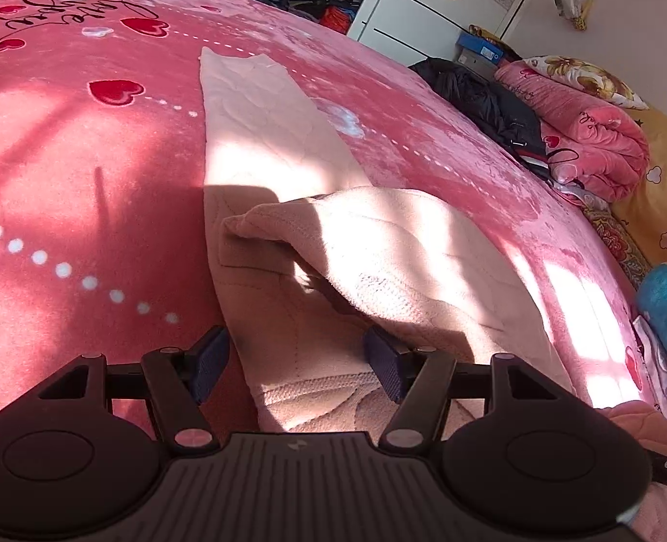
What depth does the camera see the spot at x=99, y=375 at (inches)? 2.8 inches
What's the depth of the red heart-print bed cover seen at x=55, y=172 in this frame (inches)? 4.6 inches
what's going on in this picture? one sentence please a black two-jawed gripper is positioned over a pale pink quilted piece of clothing lying partly folded on a sunlit bed cover, with a dark jacket and rolled-up bedding in the background.
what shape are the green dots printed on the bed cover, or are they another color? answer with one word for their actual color white
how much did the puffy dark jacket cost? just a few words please can't tell from the photo
